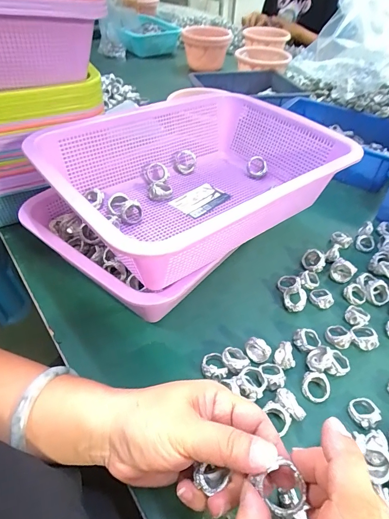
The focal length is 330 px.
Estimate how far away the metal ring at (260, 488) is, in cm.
18.9
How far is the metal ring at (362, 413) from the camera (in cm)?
30.8
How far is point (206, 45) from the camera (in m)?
0.99
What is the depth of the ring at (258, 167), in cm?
43.5
